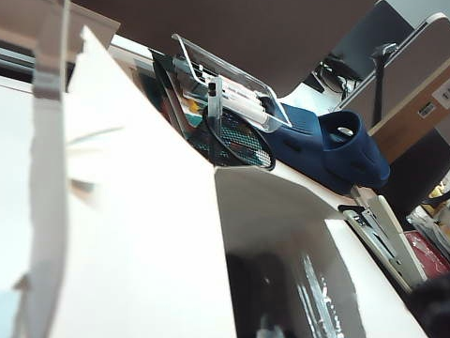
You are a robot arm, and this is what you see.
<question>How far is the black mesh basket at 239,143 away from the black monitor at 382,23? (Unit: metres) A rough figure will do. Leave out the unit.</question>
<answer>0.96</answer>
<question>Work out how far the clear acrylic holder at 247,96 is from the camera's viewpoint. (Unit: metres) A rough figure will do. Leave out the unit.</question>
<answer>0.60</answer>
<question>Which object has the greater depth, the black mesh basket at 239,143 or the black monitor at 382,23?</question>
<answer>black monitor</answer>
